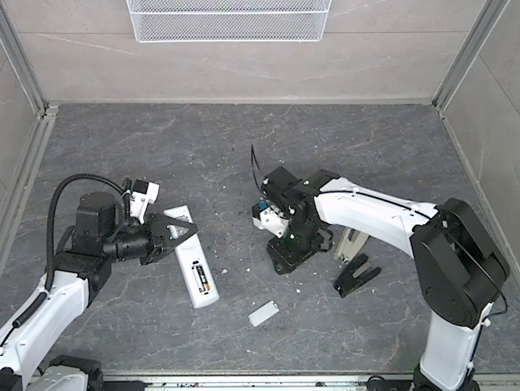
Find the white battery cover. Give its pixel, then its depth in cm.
(261, 314), 85.2 cm
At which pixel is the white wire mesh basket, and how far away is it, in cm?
(203, 10), 95.2 cm
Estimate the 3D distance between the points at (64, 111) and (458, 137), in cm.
113.9
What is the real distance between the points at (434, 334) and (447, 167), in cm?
60.5
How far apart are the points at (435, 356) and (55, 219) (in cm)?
60.6
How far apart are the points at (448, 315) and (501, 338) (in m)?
0.45
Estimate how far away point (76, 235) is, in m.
0.66
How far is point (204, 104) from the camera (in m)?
1.23
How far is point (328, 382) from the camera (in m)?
0.79
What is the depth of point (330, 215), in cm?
64.9
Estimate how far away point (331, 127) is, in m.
1.18
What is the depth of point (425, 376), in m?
0.65
